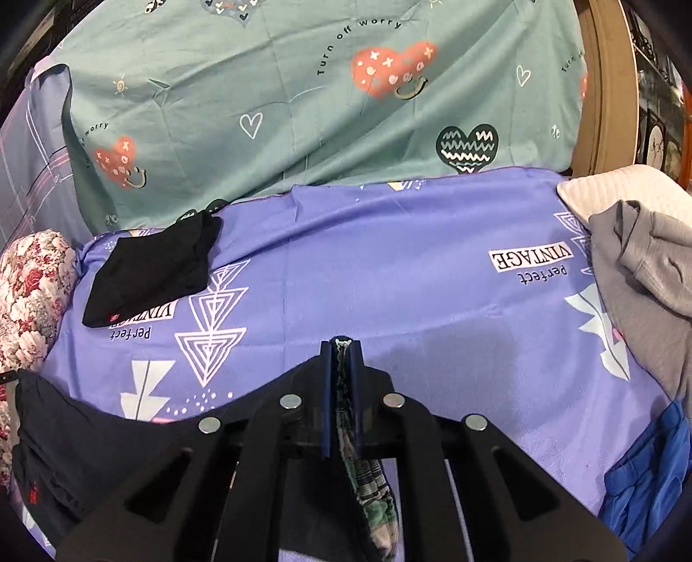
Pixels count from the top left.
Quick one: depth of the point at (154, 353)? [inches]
Around 11.1in.
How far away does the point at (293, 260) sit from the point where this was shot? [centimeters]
Around 35.0cm.
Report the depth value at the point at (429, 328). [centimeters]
Around 26.7cm.
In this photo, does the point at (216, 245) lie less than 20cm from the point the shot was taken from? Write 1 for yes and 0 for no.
0
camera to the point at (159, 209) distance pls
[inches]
Around 19.0in.
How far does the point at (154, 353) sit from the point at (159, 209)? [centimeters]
Around 36.8cm.
